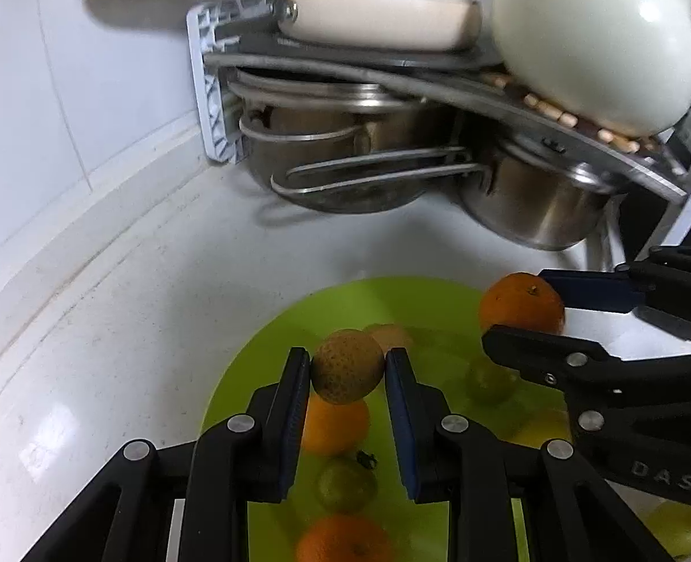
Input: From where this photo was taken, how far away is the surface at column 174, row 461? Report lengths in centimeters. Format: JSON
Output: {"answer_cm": 6.7}
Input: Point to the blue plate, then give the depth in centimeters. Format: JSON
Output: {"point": null, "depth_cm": null}
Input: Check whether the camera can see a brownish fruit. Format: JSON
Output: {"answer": true}
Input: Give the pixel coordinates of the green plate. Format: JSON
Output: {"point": [259, 337]}
